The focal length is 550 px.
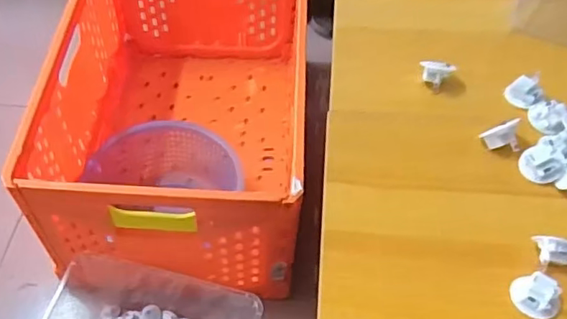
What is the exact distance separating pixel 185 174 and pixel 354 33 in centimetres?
56.5

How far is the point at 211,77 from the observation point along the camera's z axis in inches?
49.01

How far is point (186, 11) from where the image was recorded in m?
1.207

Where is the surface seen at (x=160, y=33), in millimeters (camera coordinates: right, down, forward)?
(-278, -279, 1254)

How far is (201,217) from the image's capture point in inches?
29.37

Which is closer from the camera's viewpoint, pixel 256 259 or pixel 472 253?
pixel 472 253

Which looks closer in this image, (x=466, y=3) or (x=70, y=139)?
(x=466, y=3)

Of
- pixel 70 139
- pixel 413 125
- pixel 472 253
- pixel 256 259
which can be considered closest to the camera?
pixel 472 253

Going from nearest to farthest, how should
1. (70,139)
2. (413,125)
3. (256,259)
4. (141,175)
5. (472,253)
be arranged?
1. (472,253)
2. (413,125)
3. (256,259)
4. (70,139)
5. (141,175)

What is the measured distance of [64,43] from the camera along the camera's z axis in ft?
2.947

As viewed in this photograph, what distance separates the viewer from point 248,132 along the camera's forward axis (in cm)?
115.2

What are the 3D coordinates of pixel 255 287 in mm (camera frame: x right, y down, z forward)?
(-46, 209, 881)

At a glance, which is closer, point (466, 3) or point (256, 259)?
point (466, 3)

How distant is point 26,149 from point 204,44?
0.594 metres

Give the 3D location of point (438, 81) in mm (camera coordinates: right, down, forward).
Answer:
(138, -68, 531)

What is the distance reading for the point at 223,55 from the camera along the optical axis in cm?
126.8

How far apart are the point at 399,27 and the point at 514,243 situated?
270 mm

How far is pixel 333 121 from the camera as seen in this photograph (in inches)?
19.79

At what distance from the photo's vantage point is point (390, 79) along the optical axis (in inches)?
21.52

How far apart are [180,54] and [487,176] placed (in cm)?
92.9

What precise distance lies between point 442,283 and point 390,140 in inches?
5.43

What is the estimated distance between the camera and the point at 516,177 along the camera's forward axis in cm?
47.5

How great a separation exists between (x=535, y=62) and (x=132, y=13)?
0.880 metres
